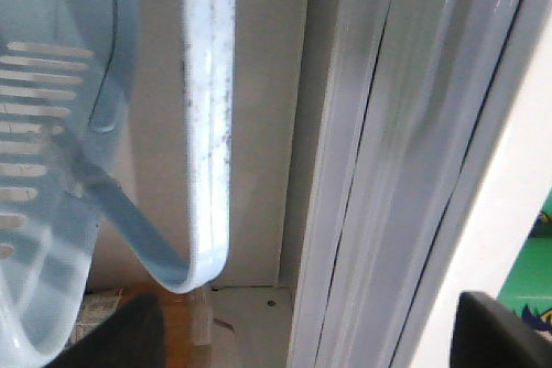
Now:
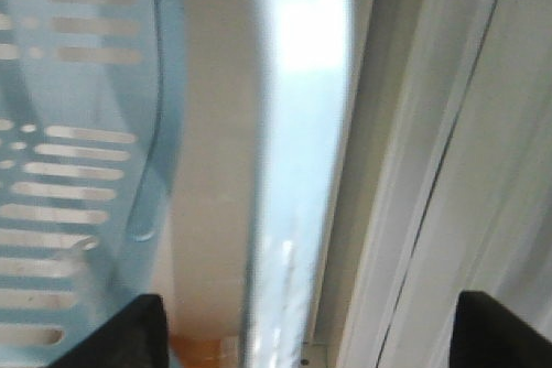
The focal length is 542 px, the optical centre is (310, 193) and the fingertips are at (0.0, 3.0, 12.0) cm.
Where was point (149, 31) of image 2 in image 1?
out of view
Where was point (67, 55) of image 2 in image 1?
out of view
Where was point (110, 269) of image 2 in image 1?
[76, 148]
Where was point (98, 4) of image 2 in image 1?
out of view
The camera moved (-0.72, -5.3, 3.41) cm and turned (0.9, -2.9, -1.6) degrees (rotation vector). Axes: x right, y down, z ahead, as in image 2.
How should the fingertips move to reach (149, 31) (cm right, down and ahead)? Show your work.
In image 1: out of view, so can't triangulate
Depth by eye ~ 31.4 cm
Right of the camera = (x - centre x) * depth / focal length = (149 - 310) * 31.4 / 542 = -9.3 cm
Down from the camera = (y - centre y) * depth / focal length = (31 - 193) * 31.4 / 542 = -9.4 cm
Offset = (right, down, depth) - fingertips = (-9.3, -9.4, 31.4) - (0.0, 3.0, 12.0) = (-9.3, -12.4, 19.4) cm
Is that point where the fingertips would close? no
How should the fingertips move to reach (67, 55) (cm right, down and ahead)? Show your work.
In image 1: out of view, so can't triangulate
Depth by eye ~ 31.8 cm
Right of the camera ~ -14.1 cm
Down from the camera ~ -8.0 cm
Offset = (right, down, depth) - fingertips = (-14.1, -8.0, 31.8) - (0.0, 3.0, 12.0) = (-14.1, -11.0, 19.8) cm
Is that point where the fingertips would close? no
